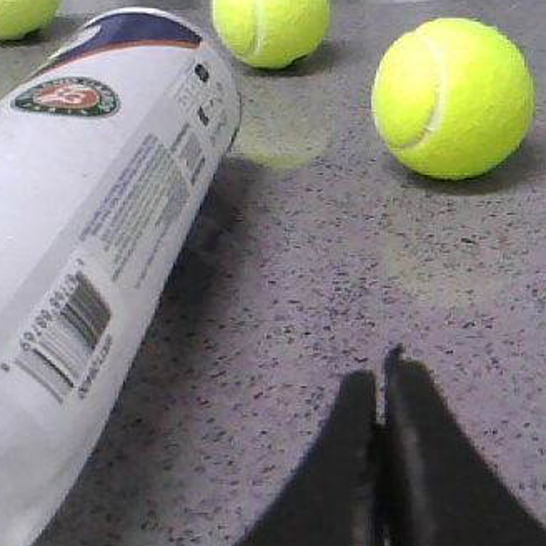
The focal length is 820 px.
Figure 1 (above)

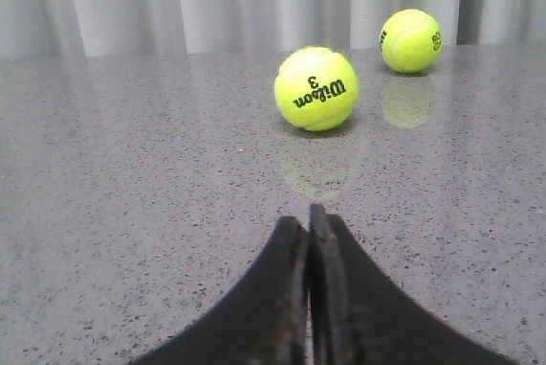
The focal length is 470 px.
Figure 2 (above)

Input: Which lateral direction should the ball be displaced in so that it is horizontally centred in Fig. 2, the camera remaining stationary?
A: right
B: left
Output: B
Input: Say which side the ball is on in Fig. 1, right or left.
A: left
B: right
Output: B
